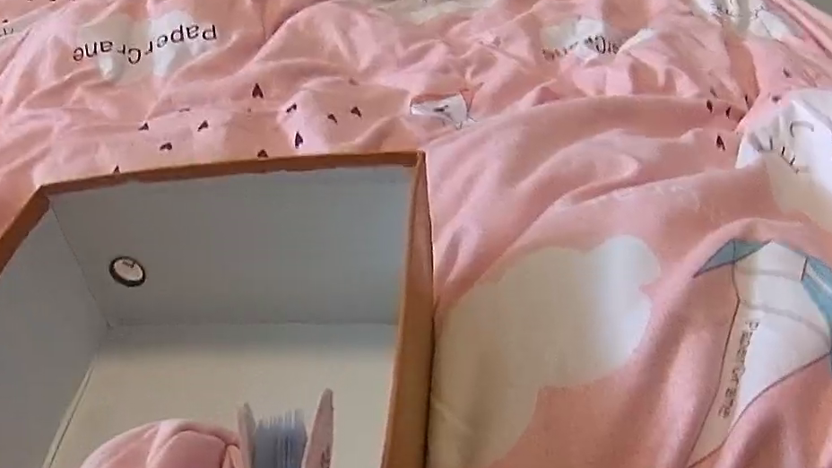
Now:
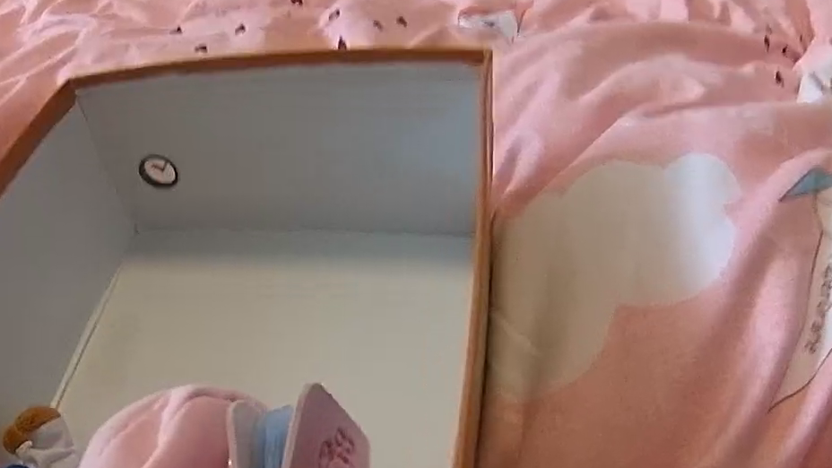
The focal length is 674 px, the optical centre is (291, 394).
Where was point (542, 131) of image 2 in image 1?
[481, 220]
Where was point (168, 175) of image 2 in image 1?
[135, 273]
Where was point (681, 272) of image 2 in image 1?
[598, 352]
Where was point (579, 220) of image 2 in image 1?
[509, 306]
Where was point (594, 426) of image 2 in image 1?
out of view
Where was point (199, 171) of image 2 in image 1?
[164, 269]
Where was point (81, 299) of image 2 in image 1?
[58, 391]
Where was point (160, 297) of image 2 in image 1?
[131, 388]
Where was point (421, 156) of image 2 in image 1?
[366, 252]
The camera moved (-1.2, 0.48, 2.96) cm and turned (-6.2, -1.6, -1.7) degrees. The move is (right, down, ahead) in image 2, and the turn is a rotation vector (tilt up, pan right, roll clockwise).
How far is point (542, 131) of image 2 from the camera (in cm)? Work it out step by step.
Same point in image 1: (481, 220)
Lens distortion: too large to triangulate
Estimated depth: about 32.7 cm
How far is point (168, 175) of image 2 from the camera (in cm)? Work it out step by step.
Same point in image 1: (135, 273)
Lens distortion: too large to triangulate
Estimated depth: about 36.9 cm
